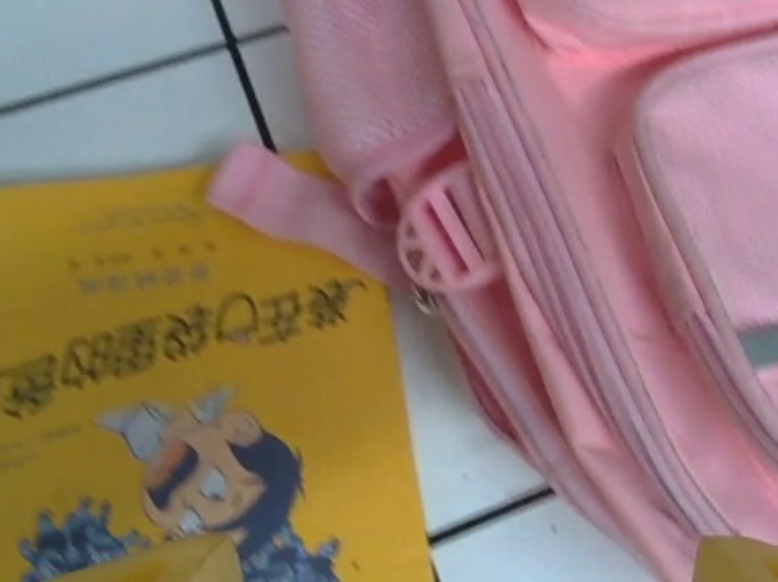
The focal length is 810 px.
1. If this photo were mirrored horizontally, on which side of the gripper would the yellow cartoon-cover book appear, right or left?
right
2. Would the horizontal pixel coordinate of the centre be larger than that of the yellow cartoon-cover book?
yes
